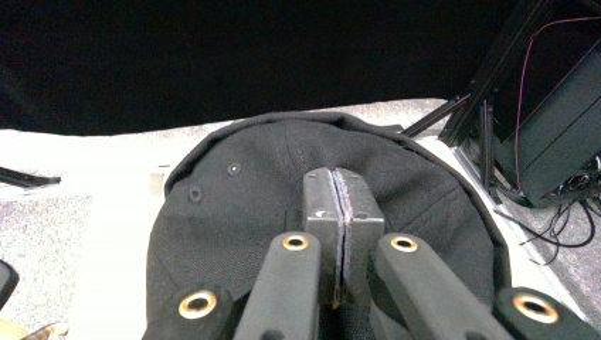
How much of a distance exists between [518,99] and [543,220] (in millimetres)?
523

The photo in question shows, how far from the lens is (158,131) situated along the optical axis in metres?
1.259

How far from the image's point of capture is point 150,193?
1.541ft

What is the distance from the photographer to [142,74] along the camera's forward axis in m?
0.998

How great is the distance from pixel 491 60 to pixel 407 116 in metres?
0.411

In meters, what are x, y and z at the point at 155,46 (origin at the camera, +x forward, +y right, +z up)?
(0.933, -0.441, 0.377)

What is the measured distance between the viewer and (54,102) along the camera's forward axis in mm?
1008

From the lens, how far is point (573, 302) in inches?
43.13

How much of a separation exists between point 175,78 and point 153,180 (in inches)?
26.32

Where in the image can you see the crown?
[284,184]

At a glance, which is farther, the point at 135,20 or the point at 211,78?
the point at 211,78

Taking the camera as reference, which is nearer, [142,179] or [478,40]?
[142,179]

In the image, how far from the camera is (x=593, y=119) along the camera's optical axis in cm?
101.0

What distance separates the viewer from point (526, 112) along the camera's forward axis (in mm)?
1201

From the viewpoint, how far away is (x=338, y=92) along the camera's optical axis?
124.8 cm

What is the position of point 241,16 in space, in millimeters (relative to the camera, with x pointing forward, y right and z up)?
(925, -176, 463)

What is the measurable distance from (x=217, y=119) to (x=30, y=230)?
0.759 m

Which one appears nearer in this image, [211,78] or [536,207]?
[211,78]
